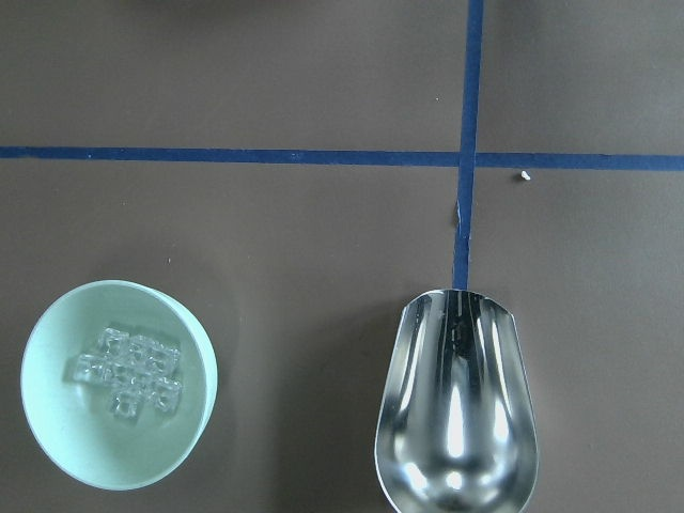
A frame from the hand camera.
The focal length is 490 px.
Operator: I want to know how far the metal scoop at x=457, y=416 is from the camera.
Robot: approx. 30.9cm
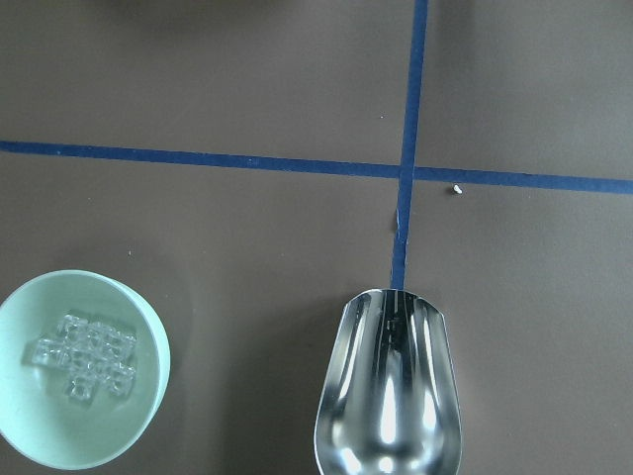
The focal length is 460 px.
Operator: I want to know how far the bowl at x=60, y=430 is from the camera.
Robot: approx. 34.3cm
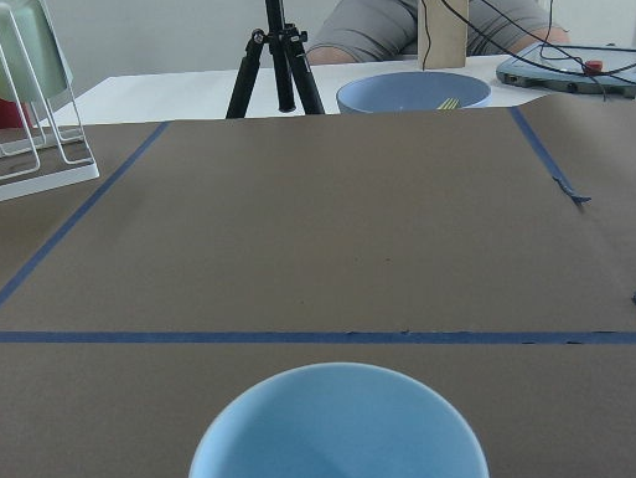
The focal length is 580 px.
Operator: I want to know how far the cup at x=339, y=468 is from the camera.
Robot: approx. 19.2cm
